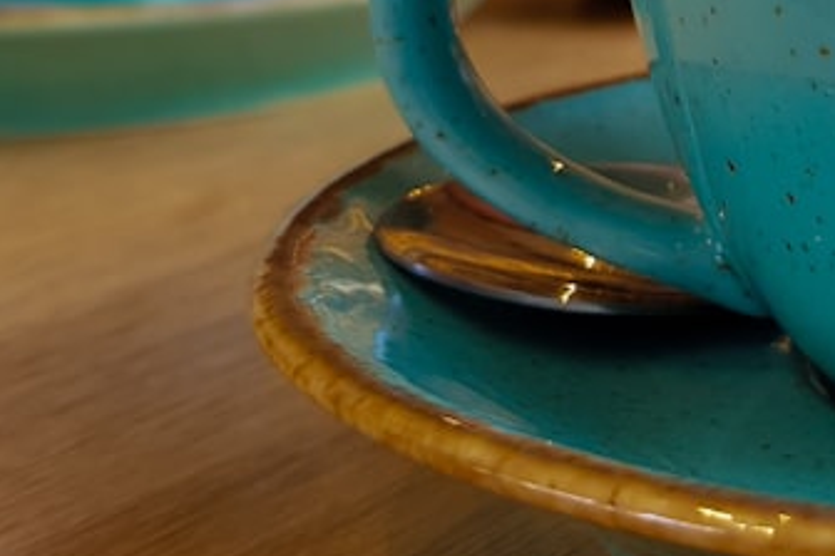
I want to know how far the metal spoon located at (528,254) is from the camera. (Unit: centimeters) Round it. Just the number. 31
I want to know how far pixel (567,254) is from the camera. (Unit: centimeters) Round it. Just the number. 31
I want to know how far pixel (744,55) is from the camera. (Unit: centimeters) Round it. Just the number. 27
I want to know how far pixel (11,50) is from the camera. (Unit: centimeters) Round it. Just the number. 43
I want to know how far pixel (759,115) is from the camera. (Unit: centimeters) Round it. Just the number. 27
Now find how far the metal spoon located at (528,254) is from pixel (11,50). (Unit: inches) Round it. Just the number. 6
